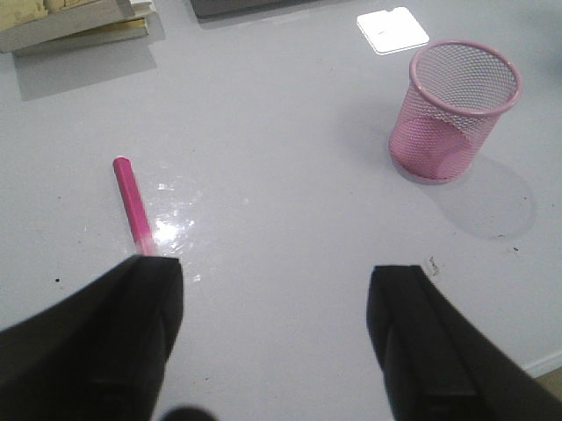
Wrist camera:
So how far away from us is the point at <136, 315> in this picture?
1. 3.5 inches
2. 2.1 inches
3. 1.2 inches
4. 5.9 inches
1
depth from camera for the point at <121, 315>
1. 3.5 inches
2. 6.0 inches
1
If I drew a straight line from the point at <499, 246> to the point at <332, 236>, how long would it be?
1. 5.7 inches
2. 9.3 inches
1
Find the distance between the point at <195, 334> and the point at <136, 315>.
1. 17.1 inches
2. 10.3 inches
3. 6.3 inches
2
